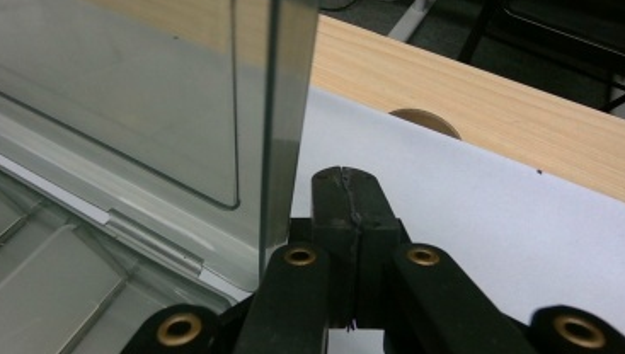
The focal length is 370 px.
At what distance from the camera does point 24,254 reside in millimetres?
129

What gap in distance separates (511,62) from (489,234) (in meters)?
1.395

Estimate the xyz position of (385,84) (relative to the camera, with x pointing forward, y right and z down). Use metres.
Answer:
(0.235, 0.046, -0.059)

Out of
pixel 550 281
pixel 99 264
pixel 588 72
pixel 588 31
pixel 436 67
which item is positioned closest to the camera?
pixel 99 264

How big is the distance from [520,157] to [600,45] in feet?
2.206

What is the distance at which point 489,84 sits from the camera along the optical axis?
0.796 feet

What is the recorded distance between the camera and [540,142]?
0.217 metres

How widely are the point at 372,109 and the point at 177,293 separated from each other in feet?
0.400

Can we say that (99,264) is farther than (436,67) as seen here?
No

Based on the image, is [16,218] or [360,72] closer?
[16,218]

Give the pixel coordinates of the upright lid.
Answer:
[205, 82]

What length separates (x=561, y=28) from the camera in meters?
0.703

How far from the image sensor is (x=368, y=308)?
79 mm

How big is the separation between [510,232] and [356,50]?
15.8 cm

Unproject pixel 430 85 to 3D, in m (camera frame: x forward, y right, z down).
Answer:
(0.237, 0.075, -0.058)

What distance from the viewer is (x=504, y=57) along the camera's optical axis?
52.21 inches

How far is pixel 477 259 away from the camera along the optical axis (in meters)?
0.142

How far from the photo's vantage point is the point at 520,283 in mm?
138
